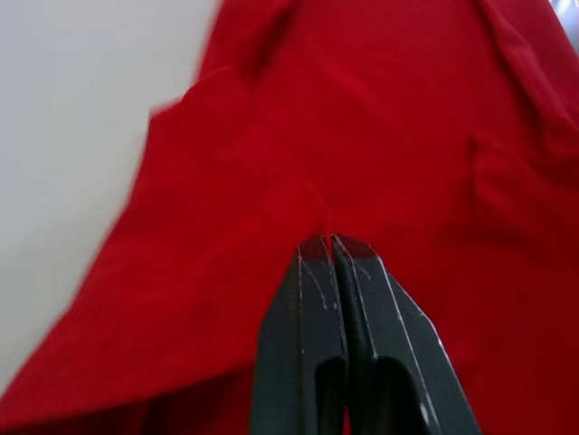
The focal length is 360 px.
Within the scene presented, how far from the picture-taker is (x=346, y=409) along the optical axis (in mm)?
61

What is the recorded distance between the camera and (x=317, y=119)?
178 millimetres

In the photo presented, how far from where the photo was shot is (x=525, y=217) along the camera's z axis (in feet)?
0.49

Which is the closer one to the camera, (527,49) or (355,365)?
(355,365)

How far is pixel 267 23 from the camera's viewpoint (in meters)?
0.20

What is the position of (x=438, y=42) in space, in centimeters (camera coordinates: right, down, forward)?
(8.6, -10.1, 20.6)

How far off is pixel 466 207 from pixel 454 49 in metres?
0.11

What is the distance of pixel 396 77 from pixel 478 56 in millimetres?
50

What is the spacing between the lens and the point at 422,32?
20.8 centimetres

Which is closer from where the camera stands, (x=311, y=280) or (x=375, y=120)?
(x=311, y=280)

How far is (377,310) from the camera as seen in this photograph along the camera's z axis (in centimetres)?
6.3

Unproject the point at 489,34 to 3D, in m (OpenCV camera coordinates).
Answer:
(0.115, -0.105, 0.203)

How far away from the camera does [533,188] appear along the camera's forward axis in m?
0.16

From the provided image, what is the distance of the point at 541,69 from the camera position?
18.5cm

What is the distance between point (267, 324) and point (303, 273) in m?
0.01

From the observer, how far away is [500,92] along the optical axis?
7.40 inches

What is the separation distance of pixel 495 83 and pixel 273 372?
0.661 feet

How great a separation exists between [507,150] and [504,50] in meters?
0.07

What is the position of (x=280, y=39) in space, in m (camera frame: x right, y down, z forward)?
(-0.006, -0.101, 0.202)

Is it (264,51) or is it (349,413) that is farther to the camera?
(264,51)
